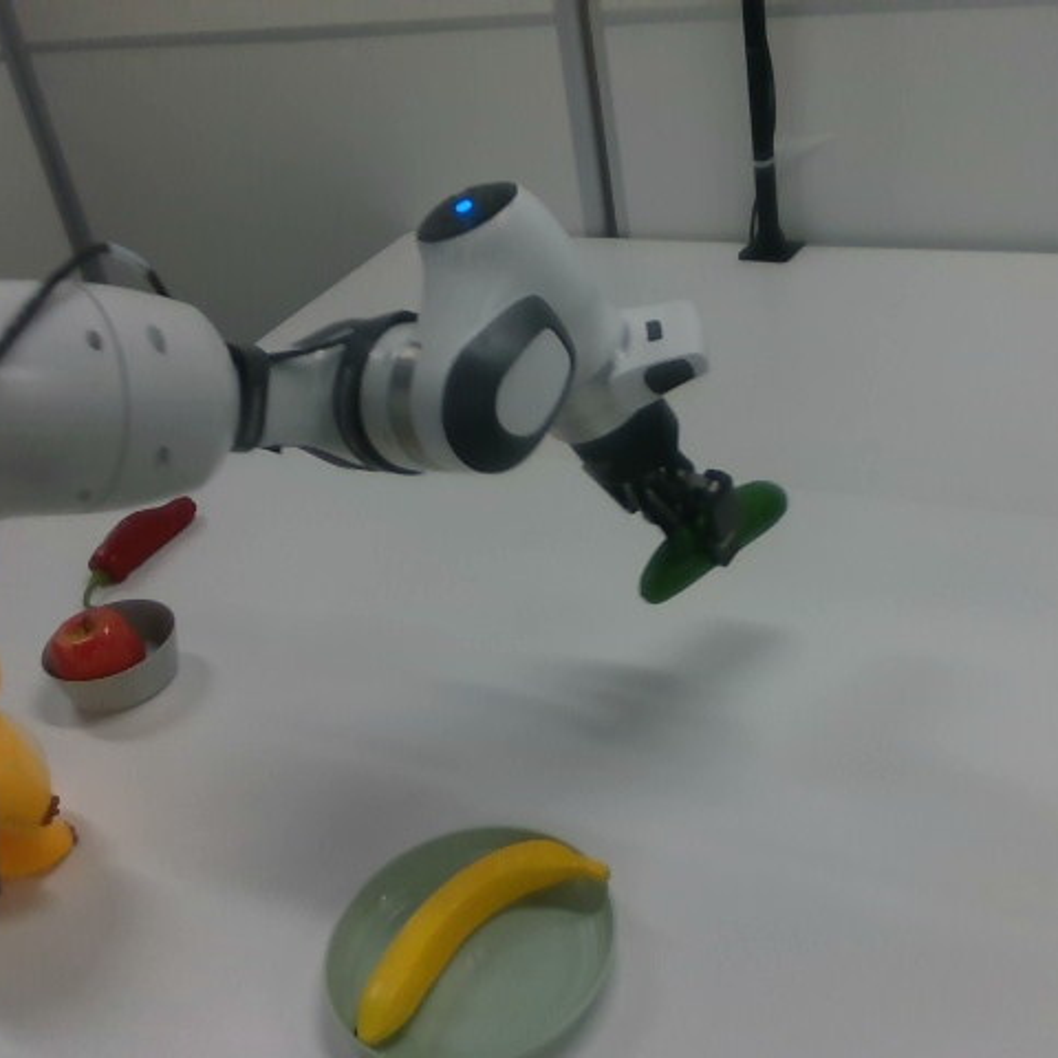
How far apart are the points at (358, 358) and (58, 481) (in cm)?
26.7
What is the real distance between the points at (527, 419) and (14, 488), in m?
0.31
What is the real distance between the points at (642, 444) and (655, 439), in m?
0.01
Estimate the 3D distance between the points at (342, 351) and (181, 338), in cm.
21.9
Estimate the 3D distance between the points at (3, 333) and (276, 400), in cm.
25.1
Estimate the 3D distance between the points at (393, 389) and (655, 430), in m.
0.21
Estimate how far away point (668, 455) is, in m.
0.94
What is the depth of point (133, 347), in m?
0.60
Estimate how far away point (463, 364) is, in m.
0.78
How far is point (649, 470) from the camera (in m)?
0.94
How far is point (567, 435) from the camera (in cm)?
90.7
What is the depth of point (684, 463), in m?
0.95
